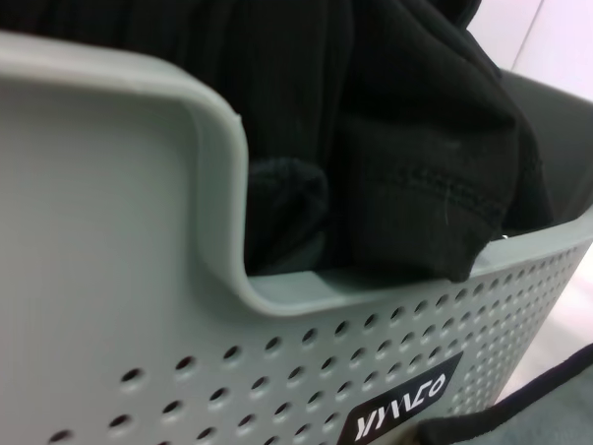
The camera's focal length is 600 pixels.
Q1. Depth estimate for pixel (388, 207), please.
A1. 4.1 in

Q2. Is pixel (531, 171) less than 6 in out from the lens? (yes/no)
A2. yes

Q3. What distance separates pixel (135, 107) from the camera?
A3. 2.7 in

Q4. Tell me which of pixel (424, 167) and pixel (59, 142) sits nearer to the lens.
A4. pixel (59, 142)

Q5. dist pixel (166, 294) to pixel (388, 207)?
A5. 1.6 in

